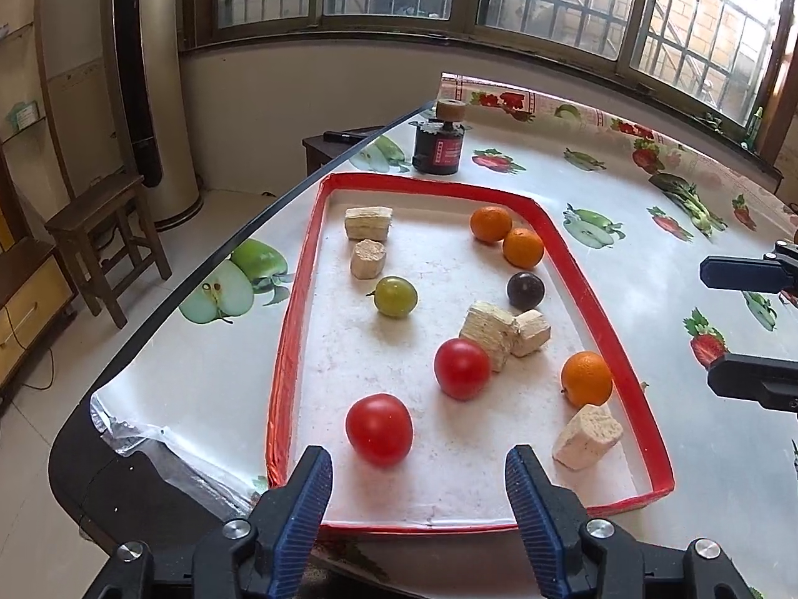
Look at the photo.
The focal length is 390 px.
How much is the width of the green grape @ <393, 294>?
Approximately 2.8 centimetres.

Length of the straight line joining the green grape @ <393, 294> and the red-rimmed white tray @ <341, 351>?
Around 4.8 centimetres.

